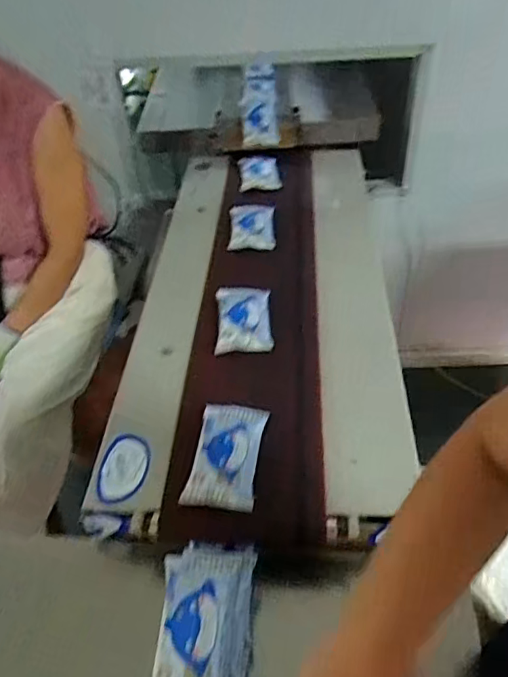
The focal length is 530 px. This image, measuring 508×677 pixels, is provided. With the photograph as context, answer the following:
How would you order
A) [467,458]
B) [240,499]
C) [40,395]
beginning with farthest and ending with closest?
[40,395], [240,499], [467,458]

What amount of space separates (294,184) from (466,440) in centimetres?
101.9

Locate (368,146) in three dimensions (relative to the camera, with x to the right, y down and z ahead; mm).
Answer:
(301, -505, 1401)

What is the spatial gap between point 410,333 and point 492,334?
0.282m

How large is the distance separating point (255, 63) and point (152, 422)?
3.187 ft

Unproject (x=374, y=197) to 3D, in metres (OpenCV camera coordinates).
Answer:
(0.341, -0.398, 1.499)

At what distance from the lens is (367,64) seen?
3.681ft

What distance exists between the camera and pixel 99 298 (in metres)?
1.111

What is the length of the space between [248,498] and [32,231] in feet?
2.323

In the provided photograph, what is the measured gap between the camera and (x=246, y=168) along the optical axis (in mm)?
1288

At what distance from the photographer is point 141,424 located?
2.939 ft

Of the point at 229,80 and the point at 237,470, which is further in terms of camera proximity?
the point at 229,80

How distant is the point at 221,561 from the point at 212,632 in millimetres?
71

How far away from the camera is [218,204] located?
1137 mm

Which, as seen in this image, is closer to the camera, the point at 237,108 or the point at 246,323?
the point at 246,323

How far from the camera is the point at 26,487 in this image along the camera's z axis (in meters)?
0.985

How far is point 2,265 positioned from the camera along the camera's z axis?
1.100 meters

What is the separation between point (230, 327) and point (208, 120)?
2.593ft

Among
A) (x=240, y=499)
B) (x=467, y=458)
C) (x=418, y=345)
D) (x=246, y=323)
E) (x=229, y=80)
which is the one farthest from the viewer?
(x=418, y=345)

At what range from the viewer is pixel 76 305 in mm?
1089

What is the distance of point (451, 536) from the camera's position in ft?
1.236

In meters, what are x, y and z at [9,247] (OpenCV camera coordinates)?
(-0.491, -0.183, 1.065)

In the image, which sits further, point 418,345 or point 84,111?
point 418,345
